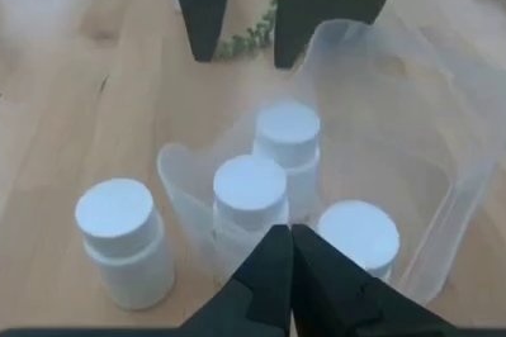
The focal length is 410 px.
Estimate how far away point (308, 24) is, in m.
0.189
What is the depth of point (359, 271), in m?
0.078
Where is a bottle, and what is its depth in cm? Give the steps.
Location: (119, 221)
Edges: (87, 255), (164, 233)
Apparent size = sqrt((164 - 87)^2 + (255 - 233)^2) = 80 px
True size: about 3.7 cm
Distance = focal length * true size / apparent size = 410 * 3.7 / 80 = 19.0 cm
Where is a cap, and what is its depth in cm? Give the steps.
Location: (356, 227)
Edges: (329, 207), (395, 256)
Apparent size = sqrt((395 - 329)^2 + (256 - 207)^2) = 82 px
True size: about 3.6 cm
Distance = focal length * true size / apparent size = 410 * 3.6 / 82 = 18.0 cm
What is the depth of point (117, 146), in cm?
32.2
